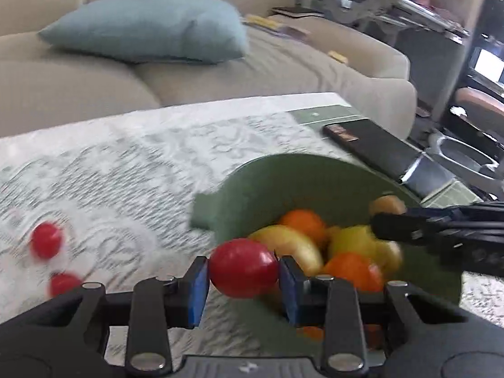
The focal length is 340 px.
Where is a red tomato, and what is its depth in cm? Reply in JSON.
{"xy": [243, 268], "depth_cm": 13.9}
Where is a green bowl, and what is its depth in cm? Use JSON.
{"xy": [291, 171], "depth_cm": 29.8}
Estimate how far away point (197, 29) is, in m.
0.63
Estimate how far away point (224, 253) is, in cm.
14.5
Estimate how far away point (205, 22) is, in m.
0.64
